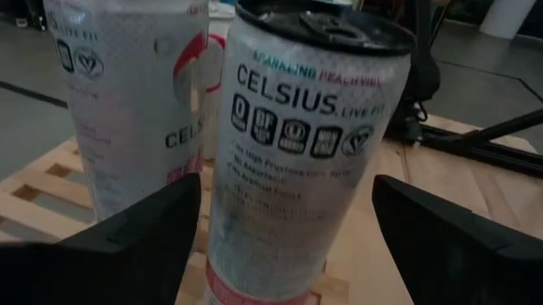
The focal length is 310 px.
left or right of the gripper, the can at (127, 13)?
left
